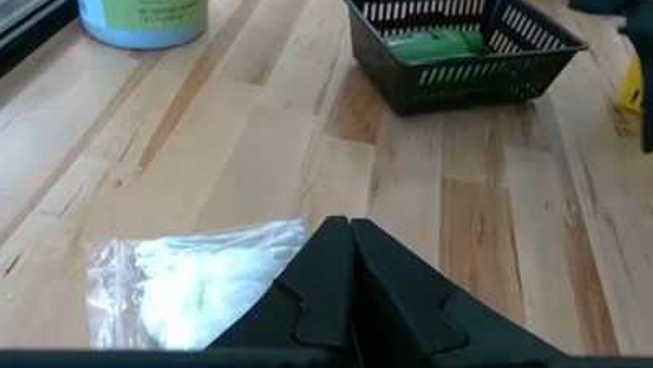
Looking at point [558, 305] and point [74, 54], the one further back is point [74, 54].
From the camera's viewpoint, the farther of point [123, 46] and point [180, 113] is point [123, 46].
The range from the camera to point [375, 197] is 32.5 centimeters.
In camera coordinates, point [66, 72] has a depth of 38.7 centimeters.
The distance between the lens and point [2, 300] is 24.3 centimeters.
